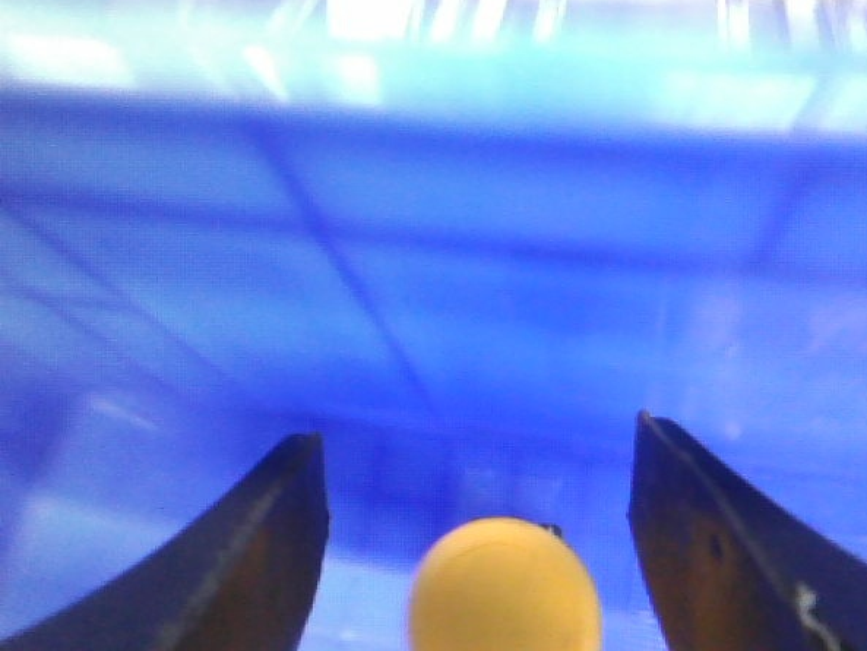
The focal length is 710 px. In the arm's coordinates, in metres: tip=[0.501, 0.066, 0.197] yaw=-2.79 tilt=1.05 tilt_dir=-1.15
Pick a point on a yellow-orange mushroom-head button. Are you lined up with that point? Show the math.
Yellow-orange mushroom-head button: pixel (502, 585)
Going straight down, the gripper lands at: (499, 550)
Offset right in the image ≈ 0.000 m
Offset up in the image ≈ -0.006 m
Image right, in the arm's axes = (cos(yaw), sin(yaw)) = (cos(-2.79), sin(-2.79)) = (-0.939, -0.344)
Image up, in the arm's axes = (-sin(yaw), cos(yaw)) = (0.344, -0.939)
Move = offset right · image right + offset up · image up = 0.000 · (-0.939, -0.344) + (-0.006) · (0.344, -0.939) = (-0.002, 0.006) m
Goal = tip + move = (0.501, 0.066) + (-0.002, 0.006) = (0.499, 0.072) m
Length of the move = √((-0.002)² + 0.006²) = 0.006 m
Lined up (within 0.02 m)? 0.006 < 0.02, so yes
